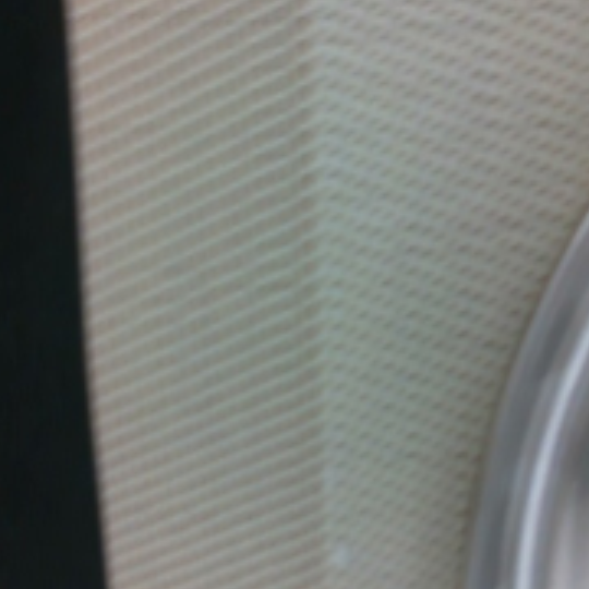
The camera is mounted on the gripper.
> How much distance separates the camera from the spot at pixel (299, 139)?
0.15 m
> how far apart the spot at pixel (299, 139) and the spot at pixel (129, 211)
0.03 m
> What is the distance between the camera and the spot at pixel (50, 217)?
0.15 m
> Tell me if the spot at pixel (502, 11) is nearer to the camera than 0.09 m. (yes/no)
No
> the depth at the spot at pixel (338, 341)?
0.15 m
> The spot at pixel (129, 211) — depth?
0.15 m
